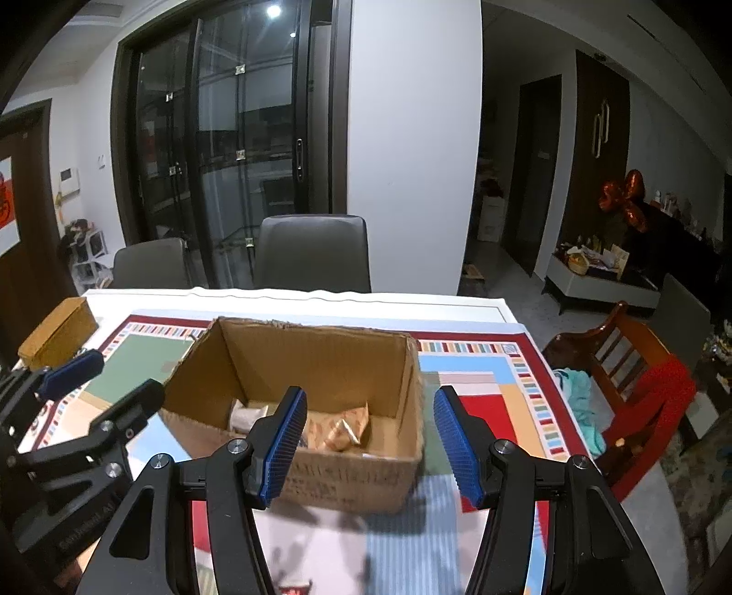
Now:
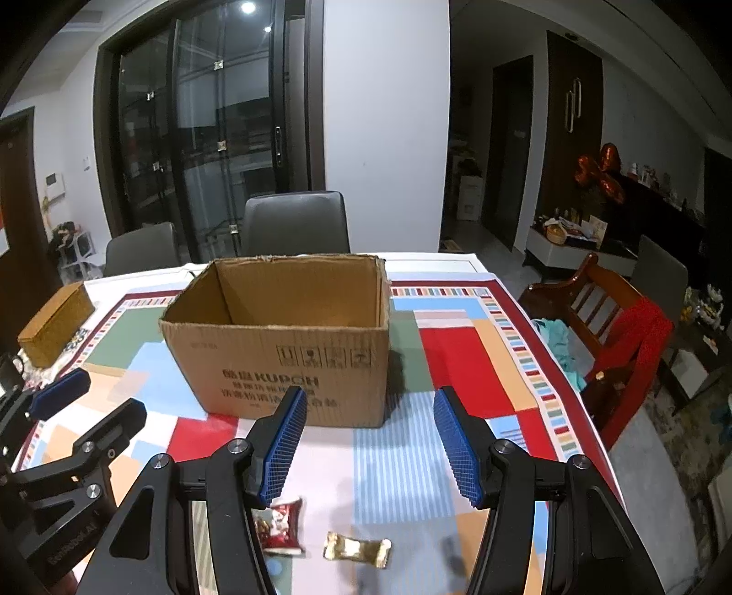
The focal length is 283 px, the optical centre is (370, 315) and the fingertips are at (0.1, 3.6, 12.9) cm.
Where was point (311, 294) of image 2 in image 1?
[329, 365]
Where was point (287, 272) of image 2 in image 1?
[302, 341]
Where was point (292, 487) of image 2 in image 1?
[302, 570]
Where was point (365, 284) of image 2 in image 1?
[393, 360]
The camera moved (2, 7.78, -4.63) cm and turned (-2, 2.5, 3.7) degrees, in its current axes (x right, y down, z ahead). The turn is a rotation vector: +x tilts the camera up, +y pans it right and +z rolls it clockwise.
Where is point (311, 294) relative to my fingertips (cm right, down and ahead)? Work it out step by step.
In image 1: (329, 365)
Lens distortion: small
Without the rotation = (329, 365) rotated by (2, -2.5, -3.7) degrees = (320, 358)
Shift in y = 358 - 294 = 64 px
Pixels from centre = 358 - 315 = 43 px
Depth = (focal length * move down - pixels from centre * move ahead) / shift = (283 * 7.78 - 43 * (-4.63)) / 64 = (2201.74 - (-199.09)) / 64 = 2400.83 / 64 = 37.5 cm
Right of the camera: about -8.0 cm
Down from the camera: about -2.8 cm
Offset = (right, down, depth) - fingertips = (-8.0, -2.8, 37.5) - (0.1, 3.6, 12.9) = (-8.1, -6.4, 24.6) cm
Would closing now pinch that exact spot? no
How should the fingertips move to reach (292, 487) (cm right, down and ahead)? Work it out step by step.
In image 1: (302, 570)
Lens distortion: too large to triangulate
Depth: about 24.7 cm
Right of the camera: about -8.1 cm
Down from the camera: about 17.9 cm
Offset = (right, down, depth) - fingertips = (-8.1, 17.9, 24.7) - (0.1, 3.6, 12.9) = (-8.2, 14.3, 11.8) cm
Would closing now pinch that exact spot? no
